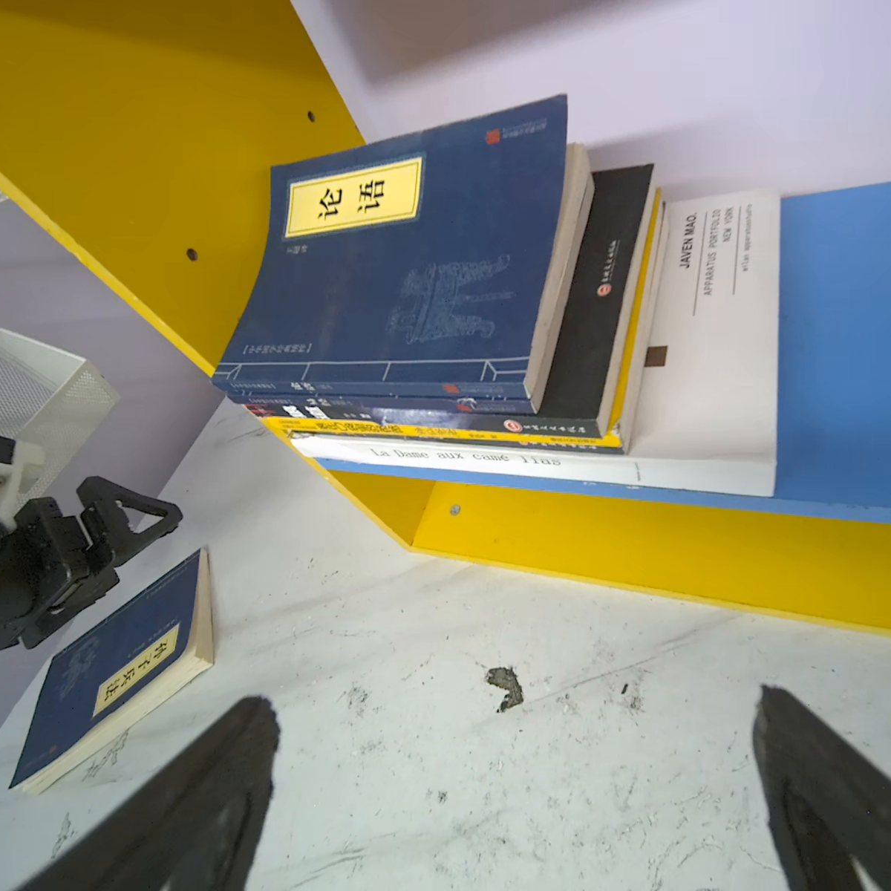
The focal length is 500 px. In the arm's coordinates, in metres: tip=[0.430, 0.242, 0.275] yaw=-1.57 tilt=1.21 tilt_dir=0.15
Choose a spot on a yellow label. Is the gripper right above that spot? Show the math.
Yellow label: pixel (369, 196)
Spot straight below the gripper: (676, 830)
Offset right in the image ≈ -0.071 m
Offset up in the image ≈ 0.236 m
Image right, in the arm's axes = (cos(yaw), sin(yaw)) = (cos(-1.57), sin(-1.57)) = (0.001, -1.000)
Image up, in the arm's axes = (-sin(yaw), cos(yaw)) = (1.000, 0.001)
Move = offset right × image right + offset up × image up = -0.071 × (0.001, -1.000) + 0.236 × (1.000, 0.001) = (0.236, 0.071) m
Target = tip + move = (0.430, 0.242) + (0.236, 0.071) = (0.666, 0.313) m
Distance to move = √(0.236² + 0.071²) = 0.246 m
Lined up (within 0.02 m)? 0.246 ≥ 0.02, so no
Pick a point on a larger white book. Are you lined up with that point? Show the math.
Larger white book: pixel (705, 428)
Spot straight below the gripper: (676, 830)
Offset right in the image ≈ 0.060 m
Offset up in the image ≈ 0.116 m
Image right, in the arm's axes = (cos(yaw), sin(yaw)) = (cos(-1.57), sin(-1.57)) = (0.001, -1.000)
Image up, in the arm's axes = (-sin(yaw), cos(yaw)) = (1.000, 0.001)
Move = offset right × image right + offset up × image up = 0.060 × (0.001, -1.000) + 0.116 × (1.000, 0.001) = (0.116, -0.060) m
Target = tip + move = (0.430, 0.242) + (0.116, -0.060) = (0.546, 0.182) m
Distance to move = √(0.116² + (-0.060)²) = 0.131 m
Lined up (within 0.02 m)? 0.131 ≥ 0.02, so no
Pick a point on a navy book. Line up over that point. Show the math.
Navy book: pixel (423, 230)
Spot straight below the gripper: (676, 830)
Offset right in the image ≈ -0.042 m
Offset up in the image ≈ 0.203 m
Image right, in the arm's axes = (cos(yaw), sin(yaw)) = (cos(-1.57), sin(-1.57)) = (0.001, -1.000)
Image up, in the arm's axes = (-sin(yaw), cos(yaw)) = (1.000, 0.001)
Move = offset right × image right + offset up × image up = -0.042 × (0.001, -1.000) + 0.203 × (1.000, 0.001) = (0.203, 0.042) m
Target = tip + move = (0.430, 0.242) + (0.203, 0.042) = (0.633, 0.284) m
Distance to move = √(0.203² + 0.042²) = 0.207 m
Lined up already (within 0.02 m)? 0.207 ≥ 0.02, so no
